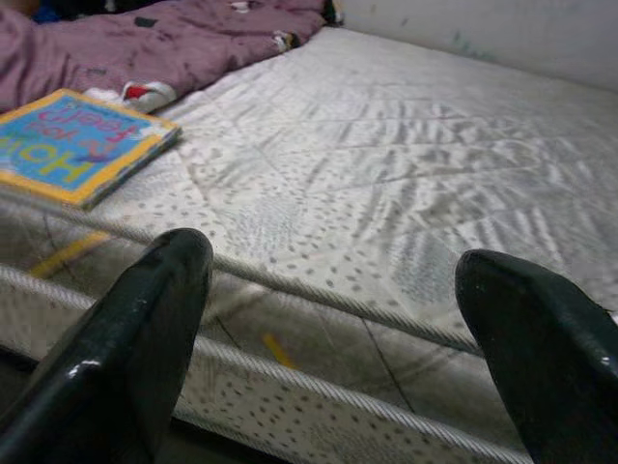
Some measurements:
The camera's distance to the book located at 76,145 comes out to 41.9 centimeters.
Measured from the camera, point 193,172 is 43.9 centimeters away.
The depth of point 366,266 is 34.9 centimeters.
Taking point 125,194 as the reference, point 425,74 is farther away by 62.3 centimeters.
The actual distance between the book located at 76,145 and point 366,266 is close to 33.4 centimeters.
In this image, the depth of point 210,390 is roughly 36.4 centimeters.
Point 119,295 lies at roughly 6.5 centimeters from the camera.
